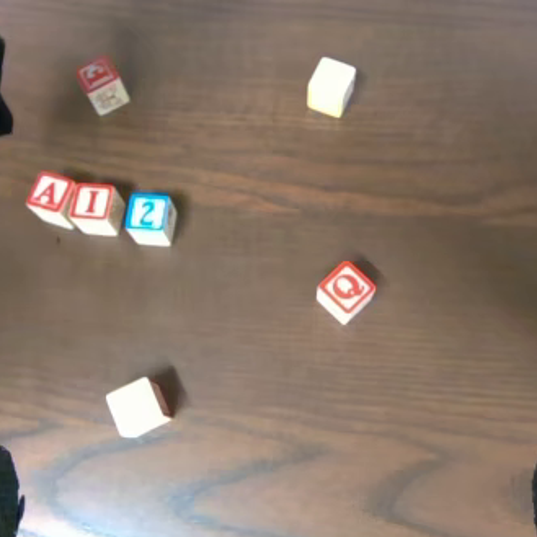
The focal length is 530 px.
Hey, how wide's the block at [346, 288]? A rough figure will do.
4 centimetres
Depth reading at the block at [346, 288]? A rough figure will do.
37 centimetres
